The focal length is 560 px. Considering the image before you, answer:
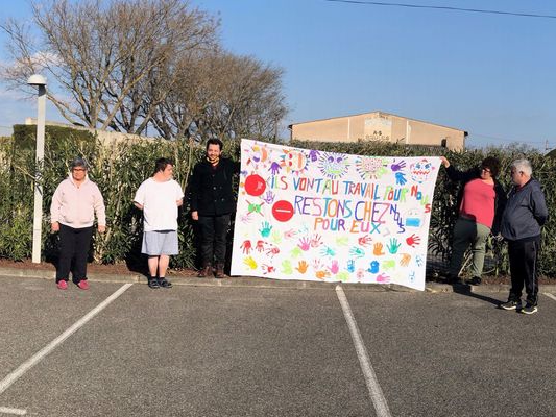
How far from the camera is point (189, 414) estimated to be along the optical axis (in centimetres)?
382

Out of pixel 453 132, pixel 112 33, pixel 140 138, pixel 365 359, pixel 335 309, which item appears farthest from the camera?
pixel 453 132

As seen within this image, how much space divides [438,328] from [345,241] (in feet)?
6.61

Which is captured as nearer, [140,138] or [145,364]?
[145,364]

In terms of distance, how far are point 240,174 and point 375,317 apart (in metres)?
2.65

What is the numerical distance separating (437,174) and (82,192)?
4.66 meters

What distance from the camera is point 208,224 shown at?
7.43 m

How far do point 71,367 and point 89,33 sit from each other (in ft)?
102

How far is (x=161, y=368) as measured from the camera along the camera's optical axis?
4.60 meters

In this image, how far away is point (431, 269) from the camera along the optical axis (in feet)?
27.0

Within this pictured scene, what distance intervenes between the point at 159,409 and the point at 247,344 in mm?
1487

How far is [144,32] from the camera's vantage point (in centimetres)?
3302

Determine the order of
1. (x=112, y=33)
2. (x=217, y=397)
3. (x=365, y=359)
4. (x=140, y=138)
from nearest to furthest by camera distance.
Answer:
(x=217, y=397)
(x=365, y=359)
(x=140, y=138)
(x=112, y=33)

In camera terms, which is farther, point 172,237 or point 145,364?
point 172,237

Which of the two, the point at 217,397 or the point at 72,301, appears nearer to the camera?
the point at 217,397

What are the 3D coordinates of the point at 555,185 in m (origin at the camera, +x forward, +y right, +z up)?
(7.80, 3.85, 0.33)

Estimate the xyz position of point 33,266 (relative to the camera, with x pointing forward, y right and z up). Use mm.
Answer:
(8036, -3491, -828)

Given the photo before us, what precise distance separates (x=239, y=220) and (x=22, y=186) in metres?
3.37

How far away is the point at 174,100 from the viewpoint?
40431 millimetres

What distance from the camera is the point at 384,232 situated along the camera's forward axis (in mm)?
7544

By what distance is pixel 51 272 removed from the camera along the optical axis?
7712 millimetres

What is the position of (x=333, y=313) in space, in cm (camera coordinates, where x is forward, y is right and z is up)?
(636, 63, -119)

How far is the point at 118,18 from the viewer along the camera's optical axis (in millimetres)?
31992
